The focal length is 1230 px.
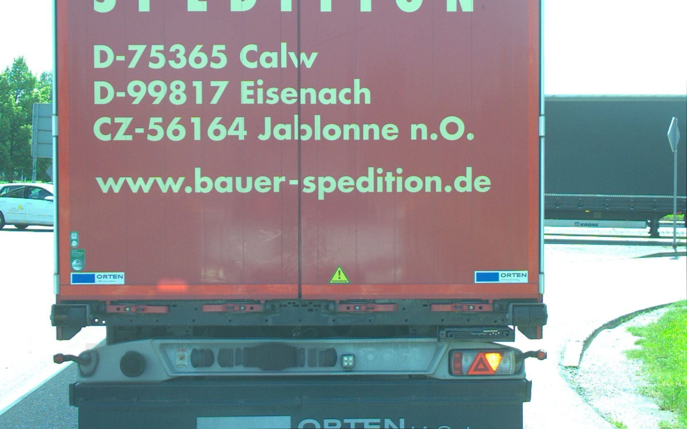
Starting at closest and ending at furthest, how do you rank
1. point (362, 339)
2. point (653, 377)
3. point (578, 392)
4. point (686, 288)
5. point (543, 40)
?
point (543, 40) → point (362, 339) → point (578, 392) → point (653, 377) → point (686, 288)

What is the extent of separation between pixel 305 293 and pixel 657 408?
392 centimetres

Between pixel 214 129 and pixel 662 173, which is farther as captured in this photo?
pixel 662 173

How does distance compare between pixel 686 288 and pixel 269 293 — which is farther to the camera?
pixel 686 288

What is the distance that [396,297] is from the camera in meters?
6.34

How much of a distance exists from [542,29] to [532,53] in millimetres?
181

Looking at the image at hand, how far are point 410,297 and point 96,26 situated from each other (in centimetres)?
212

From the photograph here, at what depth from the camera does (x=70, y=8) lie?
628cm

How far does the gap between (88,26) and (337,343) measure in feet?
10.4

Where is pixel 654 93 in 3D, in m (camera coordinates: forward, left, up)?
(32.35, -8.26, 3.06)

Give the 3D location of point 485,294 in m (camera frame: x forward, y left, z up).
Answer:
(6.33, -0.75, -0.43)

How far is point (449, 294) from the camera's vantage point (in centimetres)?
635

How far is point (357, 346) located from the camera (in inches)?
334

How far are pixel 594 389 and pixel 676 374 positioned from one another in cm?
116

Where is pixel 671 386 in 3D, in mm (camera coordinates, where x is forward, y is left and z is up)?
(9846, -2649, -1413)

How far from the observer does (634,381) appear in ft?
33.7

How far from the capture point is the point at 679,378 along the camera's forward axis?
1036cm

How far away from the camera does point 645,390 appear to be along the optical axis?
32.2ft

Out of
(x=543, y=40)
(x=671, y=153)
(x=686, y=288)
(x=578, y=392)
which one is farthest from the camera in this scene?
(x=671, y=153)

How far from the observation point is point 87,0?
6.28 metres

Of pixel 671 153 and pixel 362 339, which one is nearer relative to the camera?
pixel 362 339

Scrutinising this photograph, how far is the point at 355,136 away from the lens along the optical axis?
6.49 meters

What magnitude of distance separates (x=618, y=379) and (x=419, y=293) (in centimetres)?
461
